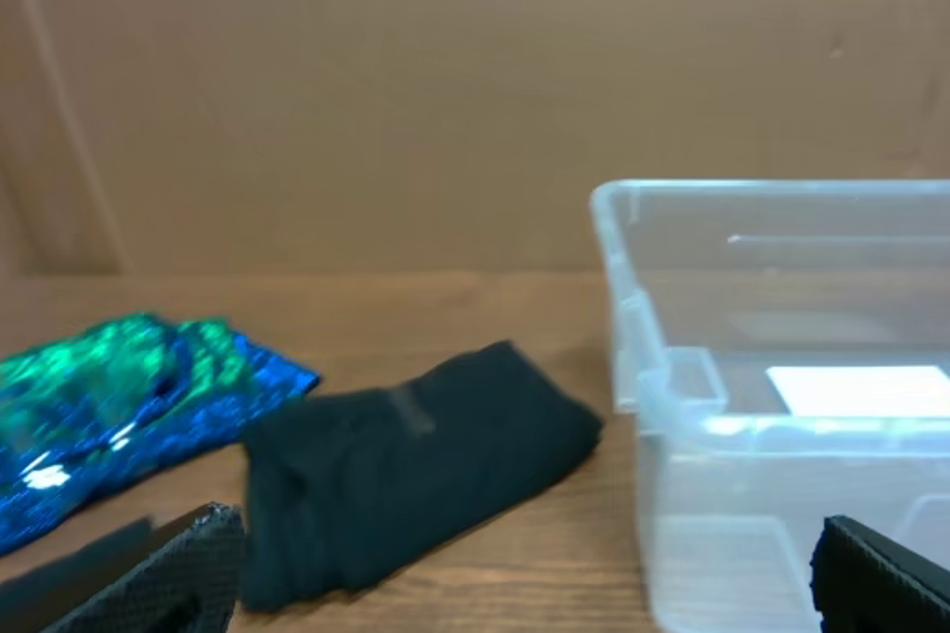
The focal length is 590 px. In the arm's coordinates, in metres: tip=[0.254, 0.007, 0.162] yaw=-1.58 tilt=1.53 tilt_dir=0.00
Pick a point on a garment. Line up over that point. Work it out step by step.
Garment: at (383, 466)
Spot straight below the gripper: below the image
Offset right in the image ≈ -0.077 m
Offset up in the image ≈ 0.177 m
Image right, in the arm's axes = (cos(yaw), sin(yaw)) = (cos(-1.58), sin(-1.58)) = (-0.009, -1.000)
Image up, in the arm's axes = (-sin(yaw), cos(yaw)) = (1.000, -0.009)
Move = offset right · image right + offset up · image up = -0.077 · (-0.009, -1.000) + 0.177 · (1.000, -0.009) = (0.178, 0.075) m
Target = tip + move = (0.254, 0.007) + (0.178, 0.075) = (0.432, 0.082) m
Length of the move = √(0.178² + 0.075²) = 0.193 m
Lined up before moving (within 0.02 m)? 0.193 ≥ 0.02, so no
